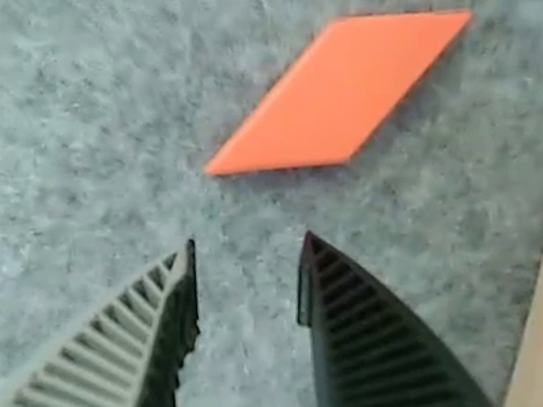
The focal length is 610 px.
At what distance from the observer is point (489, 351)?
6.71 inches

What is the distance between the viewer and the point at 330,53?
0.148 meters

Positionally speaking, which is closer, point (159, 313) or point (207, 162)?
point (159, 313)

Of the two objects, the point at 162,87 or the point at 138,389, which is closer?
the point at 138,389

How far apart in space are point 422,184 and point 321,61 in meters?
0.043

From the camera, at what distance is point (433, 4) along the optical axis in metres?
0.157

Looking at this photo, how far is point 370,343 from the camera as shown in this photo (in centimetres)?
10.1

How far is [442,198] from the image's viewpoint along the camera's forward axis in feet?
0.537

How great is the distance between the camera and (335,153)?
15.3 cm

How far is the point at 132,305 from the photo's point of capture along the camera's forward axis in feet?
0.359

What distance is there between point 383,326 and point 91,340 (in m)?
0.048

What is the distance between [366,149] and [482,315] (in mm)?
55

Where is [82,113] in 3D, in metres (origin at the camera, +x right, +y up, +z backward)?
(-0.047, 0.022, -0.151)

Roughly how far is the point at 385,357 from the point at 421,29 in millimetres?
86

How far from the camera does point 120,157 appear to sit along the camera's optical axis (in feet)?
0.504

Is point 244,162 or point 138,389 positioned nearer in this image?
point 138,389

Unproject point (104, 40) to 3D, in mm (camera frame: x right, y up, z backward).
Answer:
(-41, 40, -150)

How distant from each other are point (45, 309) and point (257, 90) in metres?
0.078

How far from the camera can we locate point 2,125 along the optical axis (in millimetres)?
150

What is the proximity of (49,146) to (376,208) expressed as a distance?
85 millimetres

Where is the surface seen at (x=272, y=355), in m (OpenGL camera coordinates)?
(0.000, -0.040, -0.164)
